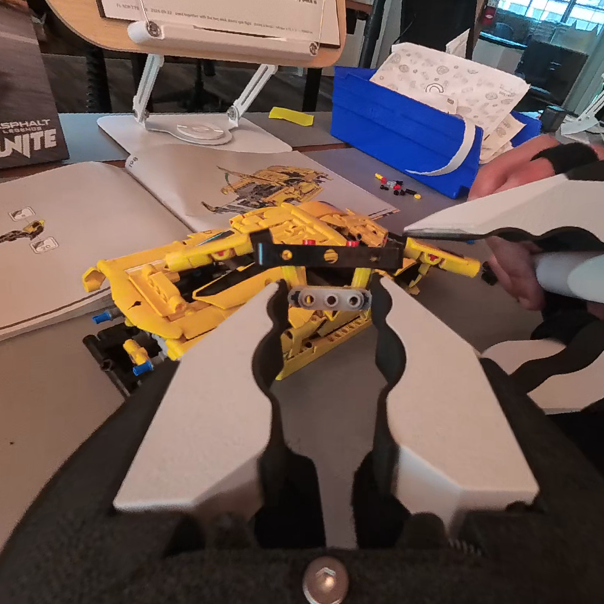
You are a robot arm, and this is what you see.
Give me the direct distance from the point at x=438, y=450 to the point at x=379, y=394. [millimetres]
190 mm.
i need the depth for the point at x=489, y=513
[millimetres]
58 mm.
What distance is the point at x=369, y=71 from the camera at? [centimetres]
66.6 cm.
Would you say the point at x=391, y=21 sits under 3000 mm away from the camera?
No.
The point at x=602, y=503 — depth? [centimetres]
5.7 cm.
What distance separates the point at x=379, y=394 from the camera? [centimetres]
25.2 cm.
